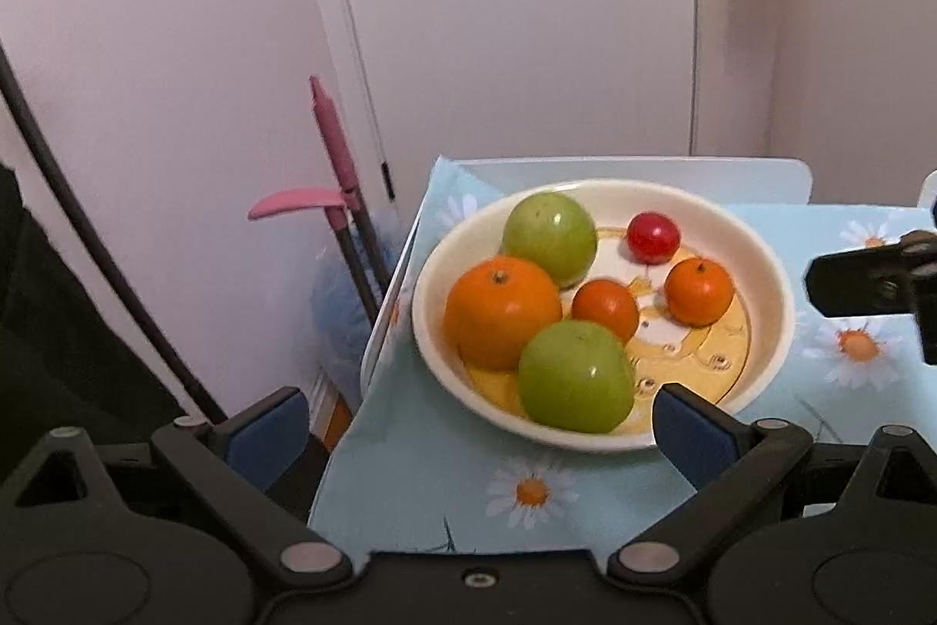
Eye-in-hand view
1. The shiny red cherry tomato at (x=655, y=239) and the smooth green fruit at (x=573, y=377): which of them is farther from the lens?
The shiny red cherry tomato
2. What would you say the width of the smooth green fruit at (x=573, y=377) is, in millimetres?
49 millimetres
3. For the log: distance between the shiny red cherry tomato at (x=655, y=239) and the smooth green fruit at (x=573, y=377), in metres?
0.134 metres
